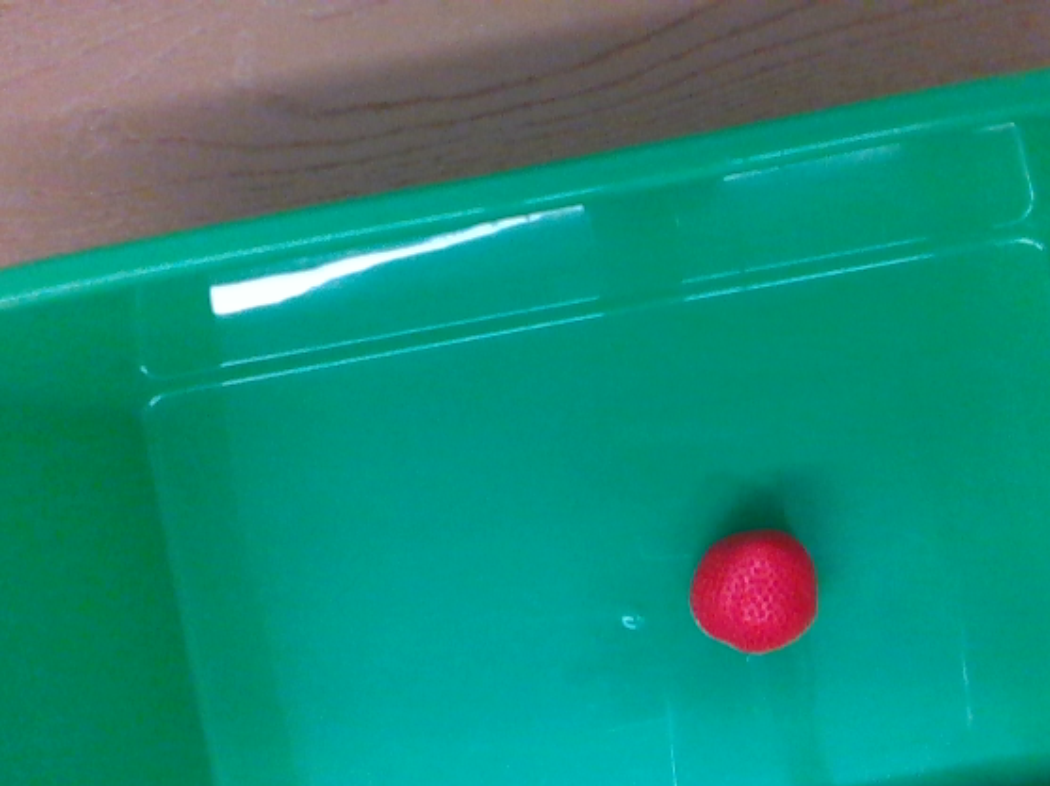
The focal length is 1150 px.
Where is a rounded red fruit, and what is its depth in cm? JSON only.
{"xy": [756, 575], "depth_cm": 44.4}
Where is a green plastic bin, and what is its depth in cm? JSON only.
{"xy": [370, 479], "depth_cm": 49.4}
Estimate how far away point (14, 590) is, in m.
0.408
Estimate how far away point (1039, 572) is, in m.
0.485
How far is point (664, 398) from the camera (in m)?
0.484
